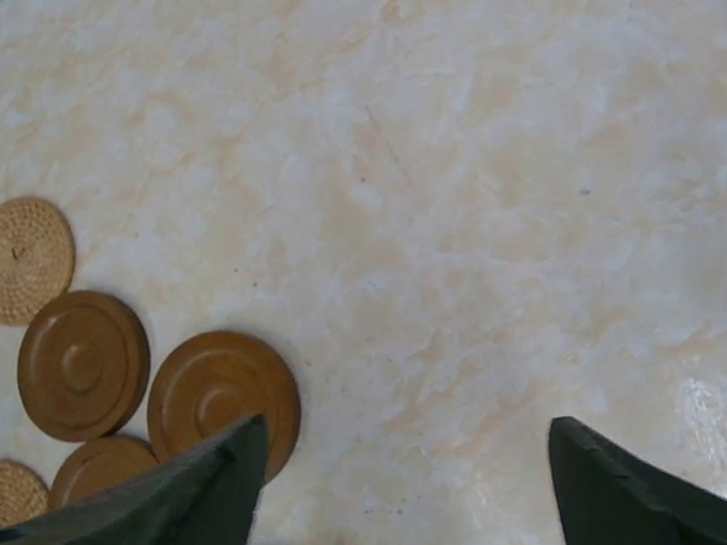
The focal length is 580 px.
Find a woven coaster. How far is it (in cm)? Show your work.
Location: (22, 248)
Opposite edges: (22, 198), (22, 324)
Size in the image = 324 - 198 = 126 px
Real size: about 9.8 cm
Distance = focal length * real size / size in the image = 580 * 9.8 / 126 = 45.1 cm
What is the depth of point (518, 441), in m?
0.33
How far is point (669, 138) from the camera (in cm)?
32.3
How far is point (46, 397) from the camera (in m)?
0.41
